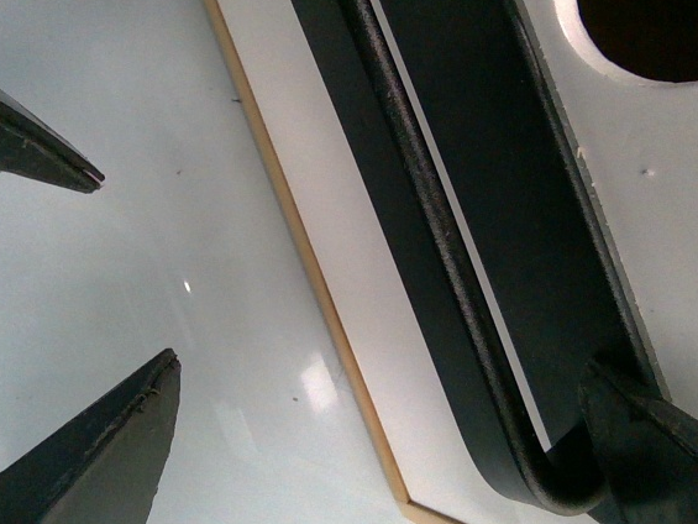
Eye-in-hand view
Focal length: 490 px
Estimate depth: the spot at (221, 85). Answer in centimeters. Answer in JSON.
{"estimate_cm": 24.7}
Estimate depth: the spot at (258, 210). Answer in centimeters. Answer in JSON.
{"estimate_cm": 24.7}
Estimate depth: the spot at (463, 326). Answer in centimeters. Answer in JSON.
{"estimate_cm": 8.6}
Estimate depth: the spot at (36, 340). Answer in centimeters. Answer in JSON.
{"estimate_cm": 18.9}
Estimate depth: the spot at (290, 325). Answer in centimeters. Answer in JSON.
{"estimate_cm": 24.6}
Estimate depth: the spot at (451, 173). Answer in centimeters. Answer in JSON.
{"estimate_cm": 10.2}
